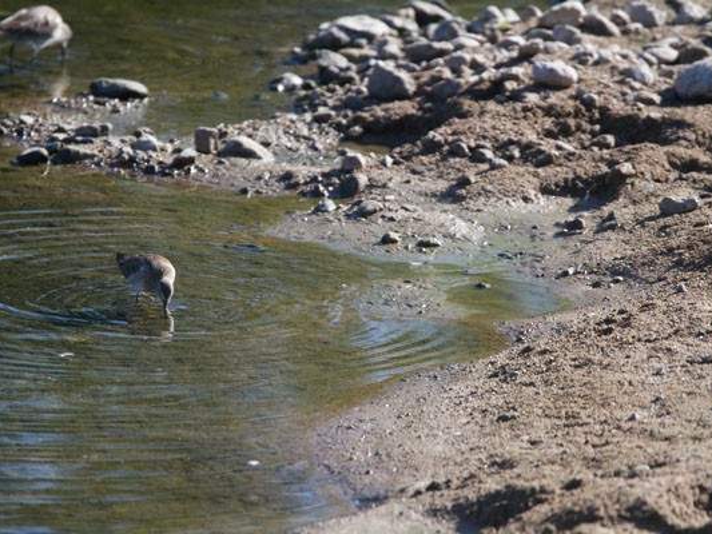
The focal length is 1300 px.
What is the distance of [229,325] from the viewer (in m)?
9.56

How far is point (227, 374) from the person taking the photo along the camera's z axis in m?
8.73

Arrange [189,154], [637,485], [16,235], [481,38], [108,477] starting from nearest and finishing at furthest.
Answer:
1. [637,485]
2. [108,477]
3. [16,235]
4. [189,154]
5. [481,38]

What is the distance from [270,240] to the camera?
11609 millimetres

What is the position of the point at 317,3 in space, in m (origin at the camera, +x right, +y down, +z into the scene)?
(-0.67, -4.58, 22.56)

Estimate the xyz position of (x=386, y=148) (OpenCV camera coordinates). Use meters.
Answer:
(0.34, -1.32, 14.52)

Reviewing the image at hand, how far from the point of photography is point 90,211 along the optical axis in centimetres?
1229

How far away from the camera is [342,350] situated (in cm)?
923

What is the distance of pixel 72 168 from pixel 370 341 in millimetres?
5571

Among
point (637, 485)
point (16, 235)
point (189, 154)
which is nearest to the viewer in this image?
point (637, 485)

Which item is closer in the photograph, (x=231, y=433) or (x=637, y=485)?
(x=637, y=485)

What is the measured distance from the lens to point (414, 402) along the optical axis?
27.5 feet

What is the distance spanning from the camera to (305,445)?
25.6 ft

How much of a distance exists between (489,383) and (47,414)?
282 cm

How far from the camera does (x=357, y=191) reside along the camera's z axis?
12789 millimetres

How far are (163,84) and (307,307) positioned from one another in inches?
324

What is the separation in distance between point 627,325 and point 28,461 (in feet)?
13.4

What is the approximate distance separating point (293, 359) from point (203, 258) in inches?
90.4

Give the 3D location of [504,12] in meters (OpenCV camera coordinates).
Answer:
(2.36, -4.05, 20.64)

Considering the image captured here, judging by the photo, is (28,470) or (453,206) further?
(453,206)

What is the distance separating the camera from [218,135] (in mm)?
14655

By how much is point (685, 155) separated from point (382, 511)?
23.5 feet
